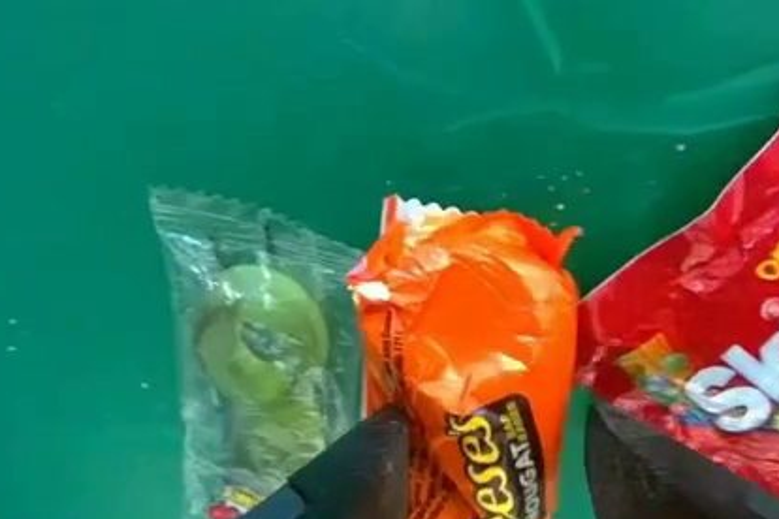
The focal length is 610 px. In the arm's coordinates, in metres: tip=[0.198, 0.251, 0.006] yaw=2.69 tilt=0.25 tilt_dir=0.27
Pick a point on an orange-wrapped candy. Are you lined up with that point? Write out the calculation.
Orange-wrapped candy: at (476, 377)
Where the gripper would land: (513, 439)
Gap right in the image ≈ -0.005 m
Gap up in the image ≈ 0.020 m
Image right, in the arm's axes = (cos(yaw), sin(yaw)) = (cos(2.69), sin(2.69)) = (-0.900, 0.436)
Image up, in the arm's axes = (-sin(yaw), cos(yaw)) = (-0.436, -0.900)
Move = gap right · image right + gap up · image up = -0.005 · (-0.900, 0.436) + 0.020 · (-0.436, -0.900) = (-0.004, -0.020) m
Goal = tip + move = (0.198, 0.251) + (-0.004, -0.020) = (0.194, 0.231) m
Length of the move = √((-0.004)² + (-0.020)²) = 0.02040 m
Lined up (within 0.02 m)? 0.02040 ≥ 0.02, so no
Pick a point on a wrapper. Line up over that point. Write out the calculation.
Wrapper: at (403, 407)
Where the gripper would land: (513, 439)
Gap right in the image ≈ -0.017 m
Gap up in the image ≈ 0.012 m
Image right, in the arm's axes = (cos(yaw), sin(yaw)) = (cos(2.69), sin(2.69)) = (-0.900, 0.436)
Image up, in the arm's axes = (-sin(yaw), cos(yaw)) = (-0.436, -0.900)
Move = gap right · image right + gap up · image up = -0.017 · (-0.900, 0.436) + 0.012 · (-0.436, -0.900) = (0.010, -0.018) m
Goal = tip + move = (0.198, 0.251) + (0.010, -0.018) = (0.208, 0.233) m
Length of the move = √(0.010² + (-0.018)²) = 0.021 m
Lined up to begin with (within 0.02 m)? 0.021 ≥ 0.02, so no
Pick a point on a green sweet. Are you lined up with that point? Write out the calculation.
Green sweet: at (249, 358)
Where the gripper would land: (513, 439)
Gap right in the image ≈ -0.050 m
Gap up in the image ≈ 0.010 m
Image right, in the arm's axes = (cos(yaw), sin(yaw)) = (cos(2.69), sin(2.69)) = (-0.900, 0.436)
Image up, in the arm's axes = (-sin(yaw), cos(yaw)) = (-0.436, -0.900)
Move = gap right · image right + gap up · image up = -0.050 · (-0.900, 0.436) + 0.010 · (-0.436, -0.900) = (0.041, -0.031) m
Goal = tip + move = (0.198, 0.251) + (0.041, -0.031) = (0.239, 0.220) m
Length of the move = √(0.041² + (-0.031)²) = 0.051 m
Lined up (within 0.02 m)? 0.051 ≥ 0.02, so no
